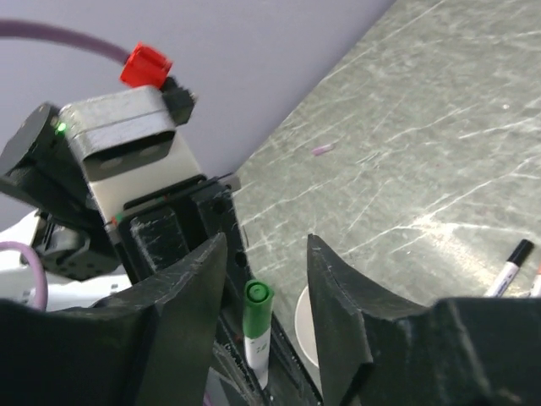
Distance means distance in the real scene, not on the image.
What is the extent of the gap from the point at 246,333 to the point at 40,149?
16.5cm

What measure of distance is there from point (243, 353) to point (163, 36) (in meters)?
0.519

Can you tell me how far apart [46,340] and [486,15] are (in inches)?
26.13

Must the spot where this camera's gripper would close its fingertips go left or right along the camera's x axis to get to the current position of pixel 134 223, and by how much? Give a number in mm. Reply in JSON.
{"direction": "left", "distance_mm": 65}

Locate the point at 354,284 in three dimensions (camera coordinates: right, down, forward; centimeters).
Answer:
(2.0, 2.2, 8.6)

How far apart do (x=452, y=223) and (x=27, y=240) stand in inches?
17.58

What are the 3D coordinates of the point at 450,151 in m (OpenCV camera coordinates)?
(0.238, -0.067, 0.451)

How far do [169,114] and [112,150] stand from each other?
0.098ft

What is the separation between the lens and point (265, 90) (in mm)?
662

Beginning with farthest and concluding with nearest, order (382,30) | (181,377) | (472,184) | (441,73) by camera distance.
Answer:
(382,30) > (441,73) > (472,184) > (181,377)

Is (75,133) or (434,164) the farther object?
(434,164)

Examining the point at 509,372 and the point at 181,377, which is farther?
the point at 181,377

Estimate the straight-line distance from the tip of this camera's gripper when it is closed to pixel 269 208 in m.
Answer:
0.455

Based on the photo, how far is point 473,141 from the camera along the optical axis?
17.29 inches

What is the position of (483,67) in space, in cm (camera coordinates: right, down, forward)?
(29.9, -19.4, 47.7)

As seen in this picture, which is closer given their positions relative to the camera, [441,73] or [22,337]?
[22,337]

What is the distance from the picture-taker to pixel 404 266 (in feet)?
1.394

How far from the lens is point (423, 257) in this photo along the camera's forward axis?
41.5 centimetres

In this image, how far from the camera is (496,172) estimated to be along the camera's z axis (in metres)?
0.407

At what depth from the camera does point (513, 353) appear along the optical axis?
31 millimetres

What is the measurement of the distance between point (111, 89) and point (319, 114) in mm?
363

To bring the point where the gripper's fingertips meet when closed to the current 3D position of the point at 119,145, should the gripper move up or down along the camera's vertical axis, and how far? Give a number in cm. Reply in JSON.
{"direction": "up", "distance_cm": 4.2}

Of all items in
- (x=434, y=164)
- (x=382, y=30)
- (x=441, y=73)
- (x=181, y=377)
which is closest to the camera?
(x=181, y=377)

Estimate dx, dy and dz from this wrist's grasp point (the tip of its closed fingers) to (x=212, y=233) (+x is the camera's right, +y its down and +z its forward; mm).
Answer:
(-30, -1, 32)

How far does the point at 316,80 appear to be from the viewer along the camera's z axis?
69.9 centimetres

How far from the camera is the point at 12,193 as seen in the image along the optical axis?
0.693ft

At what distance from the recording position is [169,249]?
169 mm
